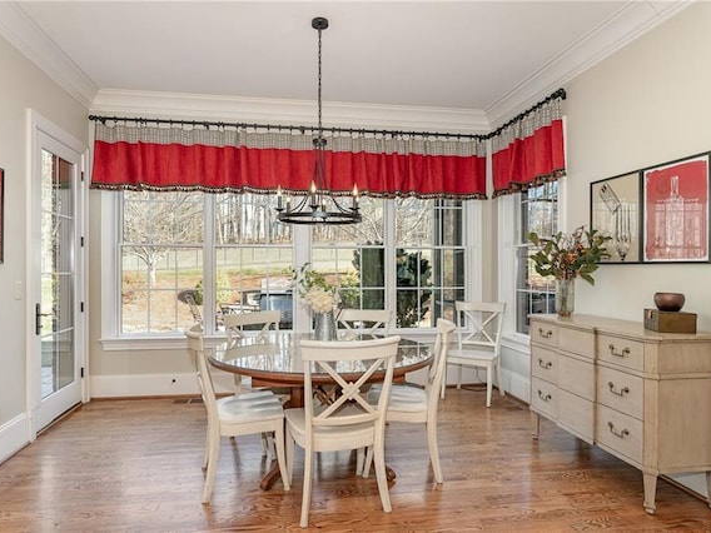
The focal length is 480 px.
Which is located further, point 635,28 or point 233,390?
point 233,390

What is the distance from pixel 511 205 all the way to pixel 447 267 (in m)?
0.91

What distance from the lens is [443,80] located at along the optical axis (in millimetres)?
4203

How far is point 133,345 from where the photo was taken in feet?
14.9

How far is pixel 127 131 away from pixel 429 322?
3.54 meters

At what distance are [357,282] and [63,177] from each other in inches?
112

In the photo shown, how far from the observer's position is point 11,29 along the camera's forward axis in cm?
301

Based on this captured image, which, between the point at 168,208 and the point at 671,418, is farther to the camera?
the point at 168,208

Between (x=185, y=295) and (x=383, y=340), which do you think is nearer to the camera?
(x=383, y=340)

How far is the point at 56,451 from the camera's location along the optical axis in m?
3.25

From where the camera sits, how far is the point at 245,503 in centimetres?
257

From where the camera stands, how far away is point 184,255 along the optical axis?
473cm

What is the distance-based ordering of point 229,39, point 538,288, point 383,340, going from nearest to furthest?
point 383,340
point 229,39
point 538,288

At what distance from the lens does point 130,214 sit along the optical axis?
4.65 m

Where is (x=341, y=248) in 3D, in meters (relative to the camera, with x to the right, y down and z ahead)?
(-0.15, -0.19, 5.05)

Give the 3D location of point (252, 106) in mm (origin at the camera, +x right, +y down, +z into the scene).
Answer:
(-1000, -1543, 4653)

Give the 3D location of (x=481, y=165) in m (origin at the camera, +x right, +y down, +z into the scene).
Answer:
(1.31, -1.06, 5.11)

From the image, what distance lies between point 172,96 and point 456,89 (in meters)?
2.63

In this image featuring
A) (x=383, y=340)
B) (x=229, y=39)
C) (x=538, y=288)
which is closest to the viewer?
(x=383, y=340)

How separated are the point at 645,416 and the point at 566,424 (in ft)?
2.26

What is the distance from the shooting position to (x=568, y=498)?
2699 millimetres

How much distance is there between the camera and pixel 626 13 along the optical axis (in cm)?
308

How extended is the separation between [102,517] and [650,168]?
3688 mm
